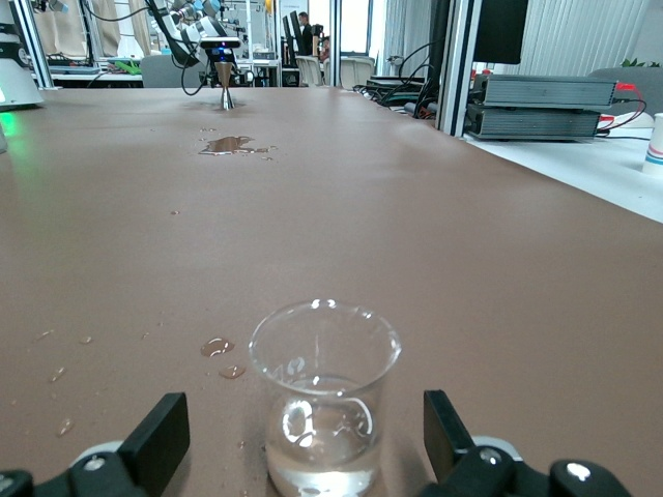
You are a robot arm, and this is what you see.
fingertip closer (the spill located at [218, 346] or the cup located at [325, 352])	the cup
